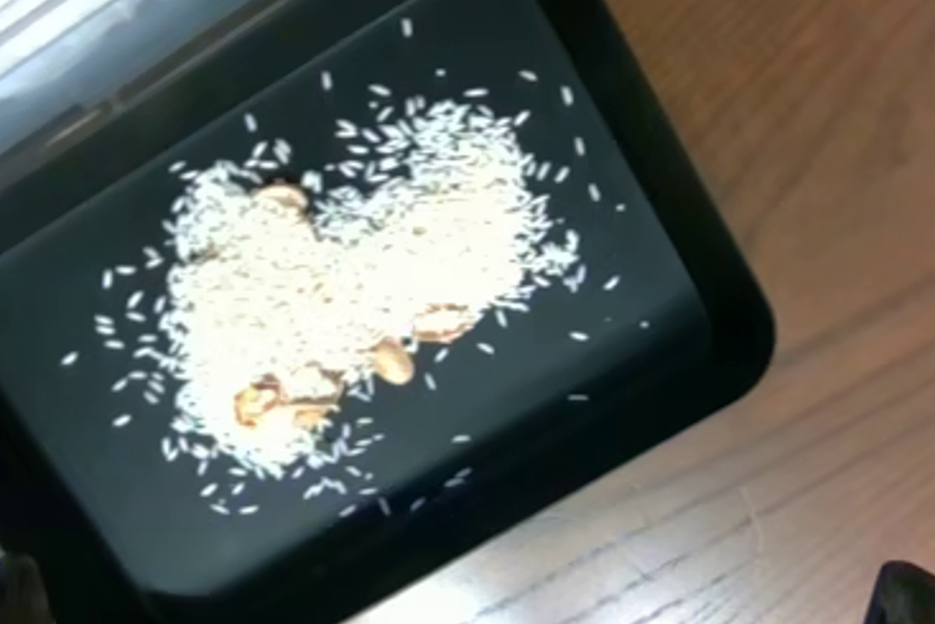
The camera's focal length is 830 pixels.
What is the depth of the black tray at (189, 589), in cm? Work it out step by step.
Actual size: about 20.0 cm
Edge pixels: (180, 77), (451, 556)
Apparent size = sqrt((451 - 180)^2 + (556 - 77)^2) = 550 px
Distance from the camera = focal length * actual size / apparent size = 830 * 20.0 / 550 = 30.2 cm
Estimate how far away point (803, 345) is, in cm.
31.7
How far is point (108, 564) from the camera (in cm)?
32.5
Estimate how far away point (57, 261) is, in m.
0.310
